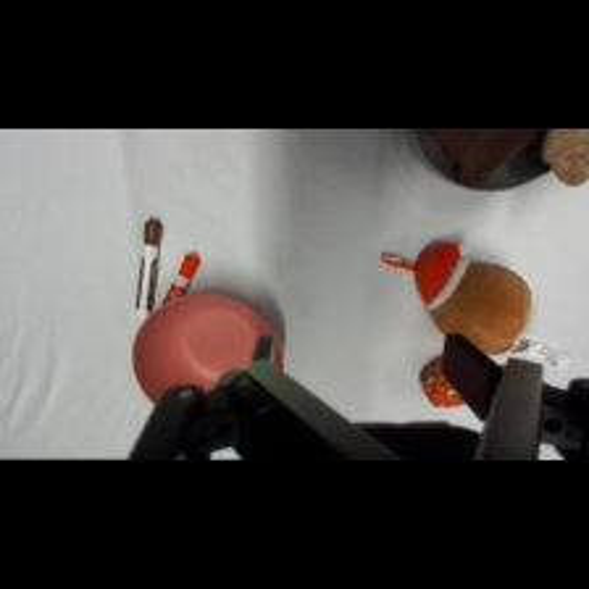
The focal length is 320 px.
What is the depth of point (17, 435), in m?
0.470
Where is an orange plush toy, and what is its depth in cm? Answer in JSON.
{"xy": [490, 306], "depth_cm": 33.0}
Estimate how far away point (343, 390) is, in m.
0.449
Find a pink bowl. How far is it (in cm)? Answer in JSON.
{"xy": [193, 340], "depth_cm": 41.1}
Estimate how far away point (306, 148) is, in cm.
34.9
